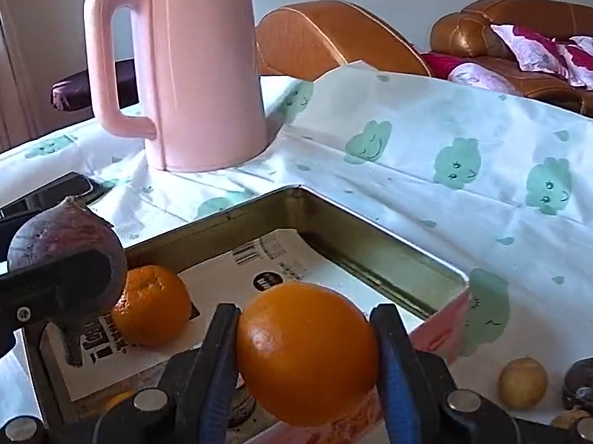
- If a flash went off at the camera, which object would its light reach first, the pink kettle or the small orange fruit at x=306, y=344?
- the small orange fruit
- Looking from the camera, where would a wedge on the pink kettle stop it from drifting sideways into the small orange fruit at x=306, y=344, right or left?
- right
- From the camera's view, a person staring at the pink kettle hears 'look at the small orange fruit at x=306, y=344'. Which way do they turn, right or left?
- right
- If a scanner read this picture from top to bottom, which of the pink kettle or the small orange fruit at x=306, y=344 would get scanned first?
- the pink kettle
